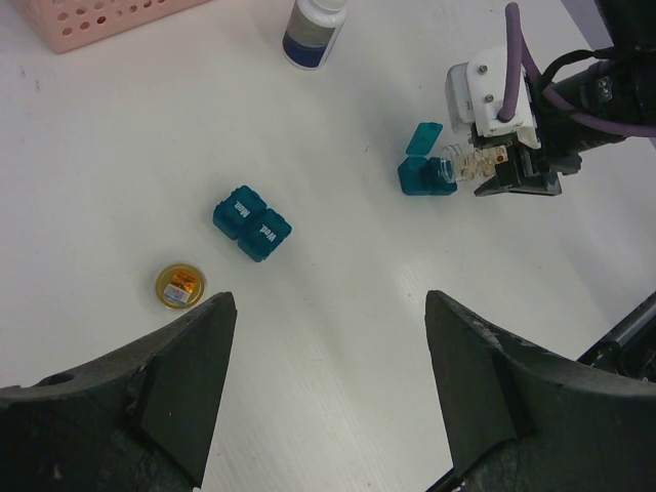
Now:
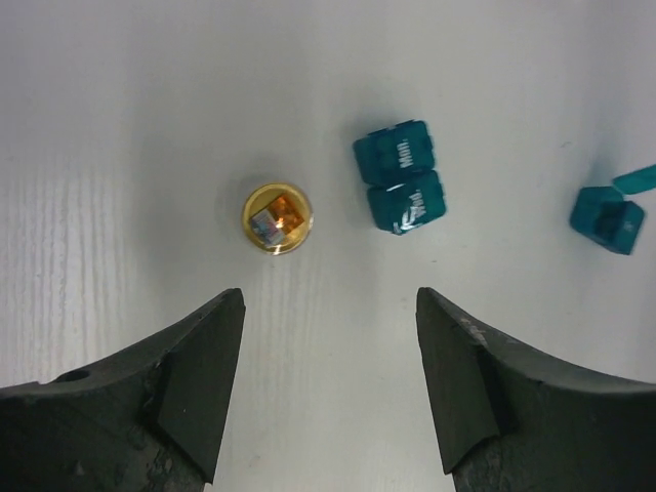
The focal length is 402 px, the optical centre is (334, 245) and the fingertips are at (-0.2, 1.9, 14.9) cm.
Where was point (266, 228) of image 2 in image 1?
[175, 295]
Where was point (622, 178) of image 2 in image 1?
[410, 148]
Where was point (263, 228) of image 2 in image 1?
[173, 295]
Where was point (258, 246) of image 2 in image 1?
[175, 308]
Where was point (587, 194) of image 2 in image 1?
[402, 168]
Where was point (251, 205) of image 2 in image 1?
[160, 285]
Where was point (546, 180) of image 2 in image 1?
[368, 175]
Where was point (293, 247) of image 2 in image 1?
[199, 298]
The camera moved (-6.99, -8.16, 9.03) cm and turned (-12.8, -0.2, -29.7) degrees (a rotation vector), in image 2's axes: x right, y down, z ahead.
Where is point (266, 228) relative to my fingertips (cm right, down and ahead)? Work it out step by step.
Same point in image 1: (175, 295)
Lens distortion: small
With the camera's turn undone = (175, 295) rotated by (12.8, 0.2, 29.7) degrees = (193, 122)
Shift in y = 122 - 228 = -106 px
Pixels from centre = 122 - 245 = -123 px
Depth = (focal length * move down - pixels from centre * move ahead) / shift = (402 * (-8.16) - (-123) * 9.03) / (-106) = (-3280.32 - (-1110.69)) / (-106) = -2169.63 / (-106) = 20.5 cm
Right of the camera = (x - centre x) * depth / focal length = (266 - 334) * 20.5 / 402 = -3.5 cm
Down from the camera = (y - centre y) * depth / focal length = (228 - 245) * 20.5 / 402 = -0.9 cm
From the fingertips = (right, down, depth) - fingertips = (-3.5, -0.9, 20.5) - (-0.2, 1.9, 14.9) = (-3.3, -2.8, 5.6) cm
Between the fingers? no
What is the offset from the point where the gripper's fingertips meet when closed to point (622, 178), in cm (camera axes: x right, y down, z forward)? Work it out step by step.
Same point in image 1: (410, 148)
Lens distortion: small
With the camera's turn undone = (410, 148) rotated by (12.8, 0.2, 29.7) degrees = (481, 107)
Shift in x = 481 - 622 = -141 px
Pixels from centre = 481 - 334 = 147 px
Depth = (focal length * move right - pixels from centre * move ahead) / shift = (402 * (-6.99) - 147 * 9.03) / (-141) = (-2809.98 - 1327.41) / (-141) = -4137.39 / (-141) = 29.3 cm
Right of the camera ≈ 21.4 cm
Down from the camera ≈ -4.9 cm
From the fingertips = (right, down, depth) - fingertips = (21.4, -4.9, 29.3) - (-0.2, 1.9, 14.9) = (21.6, -6.8, 14.4) cm
Between the fingers? no
